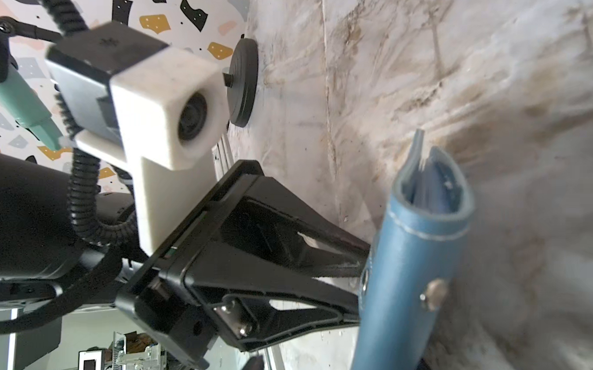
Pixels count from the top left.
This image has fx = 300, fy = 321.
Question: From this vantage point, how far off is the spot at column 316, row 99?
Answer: 9.4 in

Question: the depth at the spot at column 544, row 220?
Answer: 3.2 in

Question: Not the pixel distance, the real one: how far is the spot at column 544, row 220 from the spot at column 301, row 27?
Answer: 9.8 in

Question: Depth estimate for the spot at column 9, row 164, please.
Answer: 6.1 in

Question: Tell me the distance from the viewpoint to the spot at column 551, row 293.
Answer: 3.1 in

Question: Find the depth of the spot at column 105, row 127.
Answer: 4.4 in

